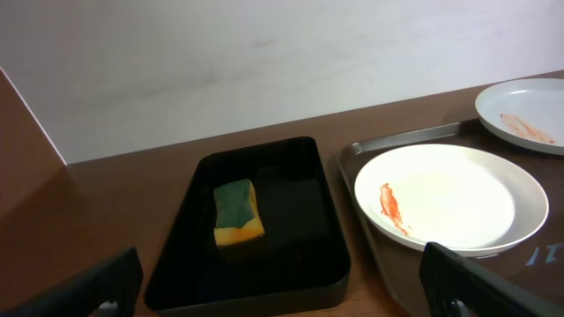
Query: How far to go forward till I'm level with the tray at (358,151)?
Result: That'd be 34.4 centimetres.
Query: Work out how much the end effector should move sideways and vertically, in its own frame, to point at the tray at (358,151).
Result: Go 12.0 centimetres to the right and 11.7 centimetres down.
